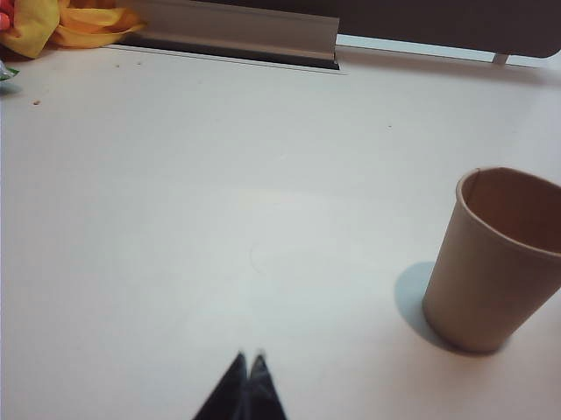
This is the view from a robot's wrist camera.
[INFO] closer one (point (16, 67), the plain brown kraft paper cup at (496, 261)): The plain brown kraft paper cup at (496, 261)
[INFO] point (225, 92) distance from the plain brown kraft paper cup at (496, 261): 41 cm
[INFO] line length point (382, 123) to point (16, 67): 46 cm
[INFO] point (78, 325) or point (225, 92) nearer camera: Point (78, 325)
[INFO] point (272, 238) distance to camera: 31 cm
